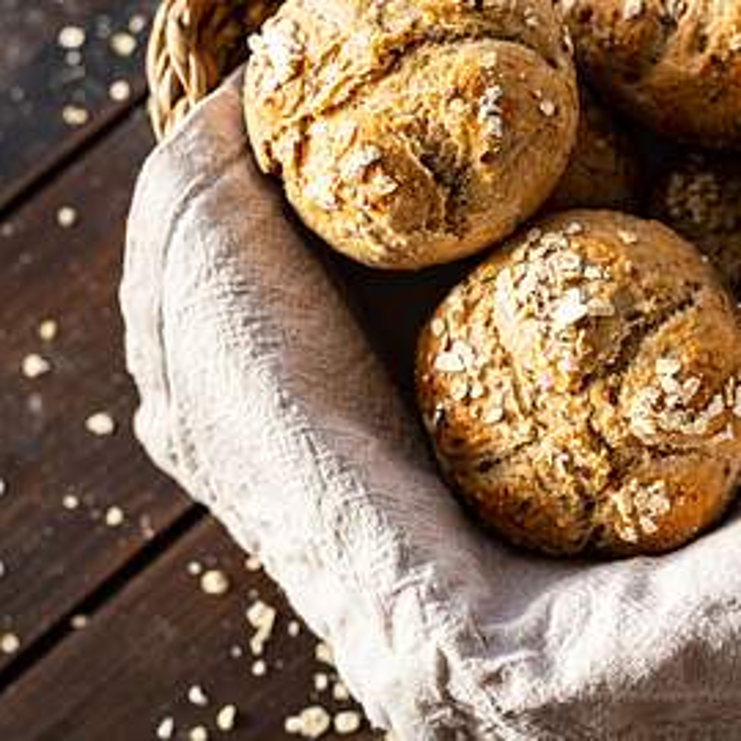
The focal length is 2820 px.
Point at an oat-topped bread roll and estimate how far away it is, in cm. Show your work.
Location: (594, 388)
Opposite edges: (476, 270), (720, 511)
Span in the image = √((720 - 476)² + (511 - 270)²) = 343 px
True span ≈ 8.5 cm
Depth = focal length · true span / span in the image = 2820 · 8.5 / 343 = 69.9 cm
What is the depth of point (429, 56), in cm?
70.0
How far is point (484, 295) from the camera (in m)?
0.709
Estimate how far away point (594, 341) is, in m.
0.692
